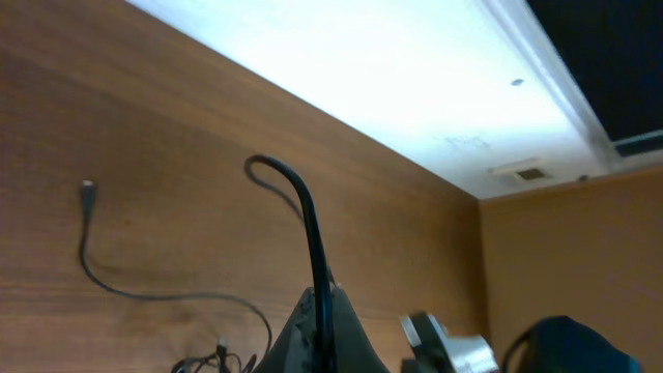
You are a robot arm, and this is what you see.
### From the camera, how far is the spot at pixel column 196, row 255? A rough figure will do.
48 centimeters

### Depth estimate for the spot at pixel column 367, row 282, please. A rough figure will do.
71 centimeters

### How far off is the spot at pixel column 449, row 255 from whoever took this picture? A rough figure will do.
96 centimeters

### Distance of the spot at pixel column 321, row 166 from the lens? A rough figure will do.
69 centimeters

